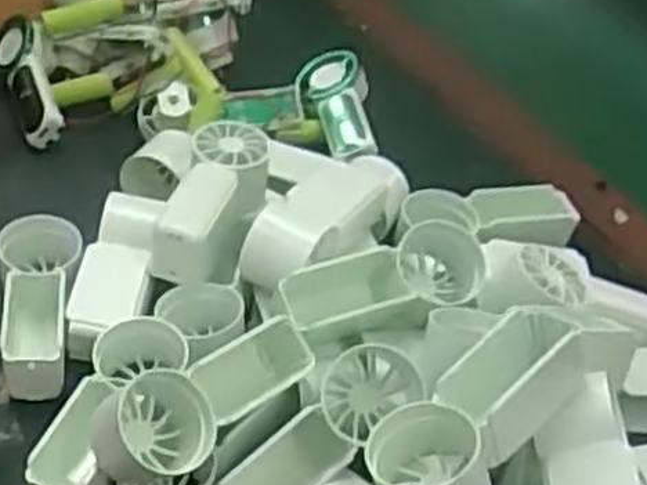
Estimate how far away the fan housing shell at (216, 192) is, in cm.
47.6
